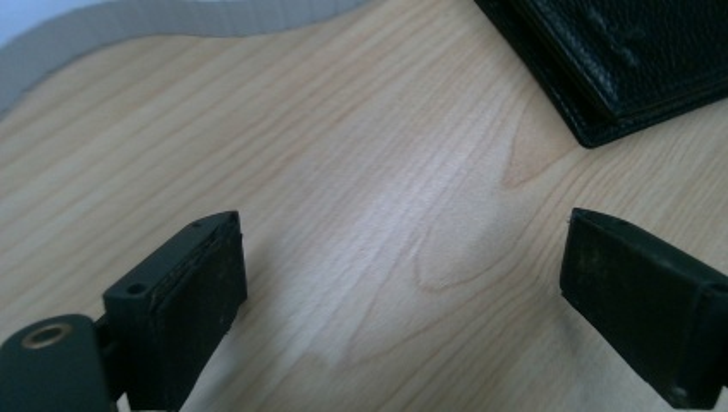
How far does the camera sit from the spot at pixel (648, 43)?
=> Looks like 11.9 cm.
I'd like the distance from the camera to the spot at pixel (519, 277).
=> Roughly 10.2 cm.
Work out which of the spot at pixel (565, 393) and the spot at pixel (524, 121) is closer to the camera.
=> The spot at pixel (565, 393).
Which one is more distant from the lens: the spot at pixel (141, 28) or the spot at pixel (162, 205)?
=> Looks like the spot at pixel (141, 28).
